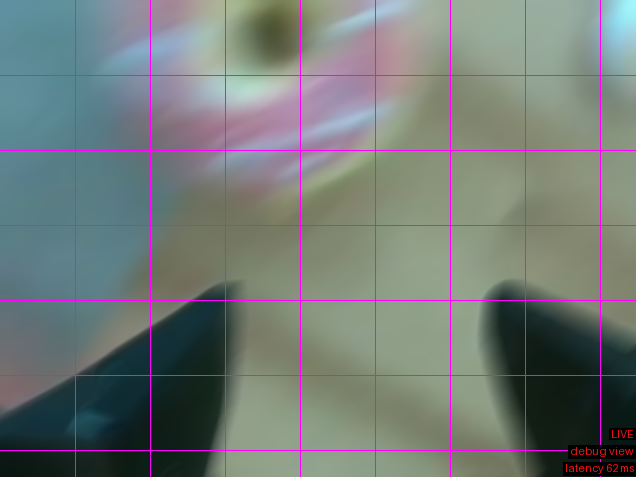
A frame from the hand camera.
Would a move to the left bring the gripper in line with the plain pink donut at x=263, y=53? Yes.
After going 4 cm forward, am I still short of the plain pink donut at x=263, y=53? Yes.
